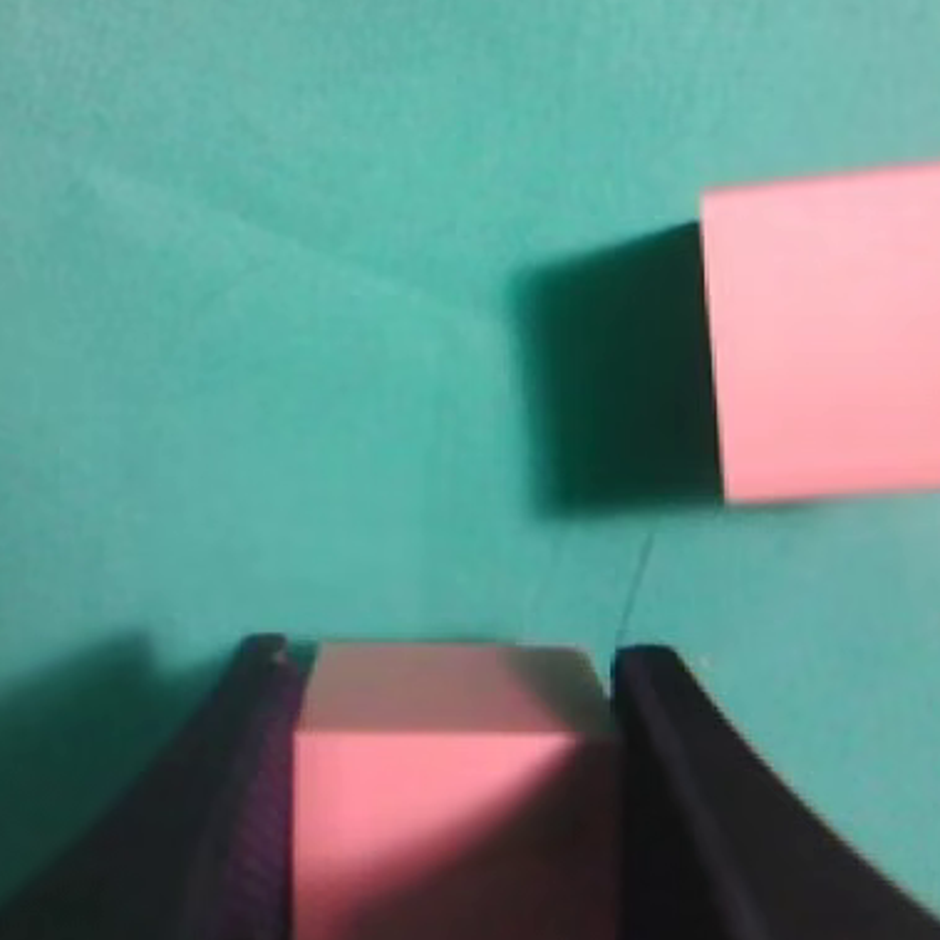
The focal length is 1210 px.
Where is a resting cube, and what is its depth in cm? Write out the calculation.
Pixel: (879, 331)
Opposite edges: (869, 168), (894, 492)
Size in the image = sqrt((894 - 869)^2 + (492 - 168)^2) = 325 px
True size: about 3.0 cm
Distance = focal length * true size / size in the image = 1210 * 3.0 / 325 = 11.2 cm
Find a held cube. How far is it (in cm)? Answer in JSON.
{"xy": [455, 812], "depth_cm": 10.8}
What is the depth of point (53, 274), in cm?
16.3
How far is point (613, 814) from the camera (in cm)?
10.8
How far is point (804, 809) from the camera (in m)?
0.087
